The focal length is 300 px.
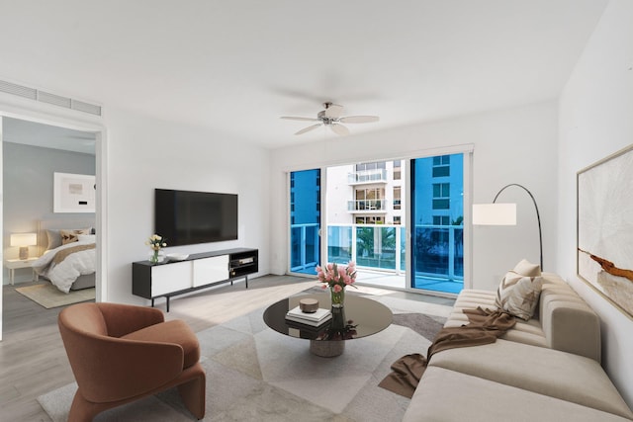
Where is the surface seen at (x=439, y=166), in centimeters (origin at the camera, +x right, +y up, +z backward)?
(184, 67, -450)

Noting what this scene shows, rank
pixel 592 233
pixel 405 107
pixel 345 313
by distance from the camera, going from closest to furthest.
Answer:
pixel 592 233, pixel 345 313, pixel 405 107

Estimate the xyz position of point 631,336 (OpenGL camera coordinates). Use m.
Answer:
(1.56, -0.62, -1.49)

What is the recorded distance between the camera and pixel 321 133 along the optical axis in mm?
5066

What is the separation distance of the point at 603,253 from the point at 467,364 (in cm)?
109

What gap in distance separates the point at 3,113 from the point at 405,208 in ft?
16.0

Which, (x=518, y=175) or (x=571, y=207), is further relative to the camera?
(x=518, y=175)

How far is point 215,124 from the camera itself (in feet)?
14.8

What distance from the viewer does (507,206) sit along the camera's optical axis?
3193 mm

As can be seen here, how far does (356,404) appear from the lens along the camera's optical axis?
1.95 meters

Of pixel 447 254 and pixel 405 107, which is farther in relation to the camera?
pixel 447 254

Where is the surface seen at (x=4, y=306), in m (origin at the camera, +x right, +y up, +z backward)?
(-4.09, -1.26, -3.95)

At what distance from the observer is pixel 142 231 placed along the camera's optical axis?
403 cm

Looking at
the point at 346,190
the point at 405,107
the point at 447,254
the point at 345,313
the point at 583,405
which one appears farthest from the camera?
the point at 346,190

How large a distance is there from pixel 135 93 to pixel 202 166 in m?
1.58

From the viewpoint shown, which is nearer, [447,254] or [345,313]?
[345,313]

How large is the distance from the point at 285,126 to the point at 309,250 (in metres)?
2.59

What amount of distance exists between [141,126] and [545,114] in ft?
16.7

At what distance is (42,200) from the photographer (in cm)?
559

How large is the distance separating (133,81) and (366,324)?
323 cm

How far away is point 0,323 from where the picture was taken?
9.64ft

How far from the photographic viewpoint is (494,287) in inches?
157

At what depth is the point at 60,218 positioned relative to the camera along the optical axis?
5867mm
